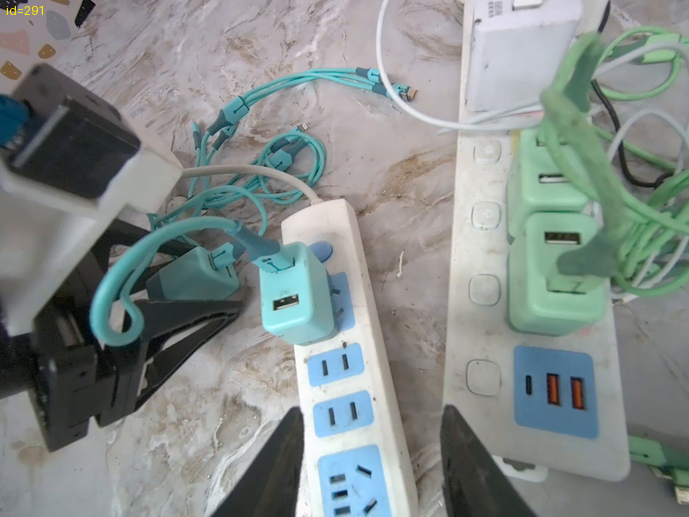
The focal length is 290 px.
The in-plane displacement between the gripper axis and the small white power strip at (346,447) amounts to 1.5 cm to the left and 6.3 cm down.
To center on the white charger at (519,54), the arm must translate right.
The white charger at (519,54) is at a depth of 15.4 cm.
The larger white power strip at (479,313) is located 8.4 cm from the end effector's fingertips.
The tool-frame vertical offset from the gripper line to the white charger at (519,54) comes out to 10.9 cm up.
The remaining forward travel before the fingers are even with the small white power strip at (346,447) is 3.2 cm.
